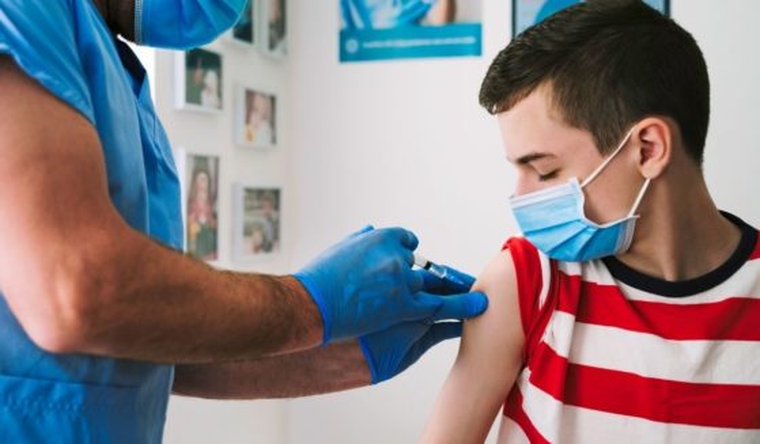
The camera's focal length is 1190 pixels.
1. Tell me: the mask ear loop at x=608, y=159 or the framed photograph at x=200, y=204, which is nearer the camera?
The mask ear loop, it seems.
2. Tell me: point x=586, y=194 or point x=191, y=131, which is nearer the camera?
Point x=586, y=194, it seems.
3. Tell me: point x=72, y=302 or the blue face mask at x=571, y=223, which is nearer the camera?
Point x=72, y=302, it seems.
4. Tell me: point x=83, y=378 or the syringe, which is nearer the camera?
Point x=83, y=378, it seems.
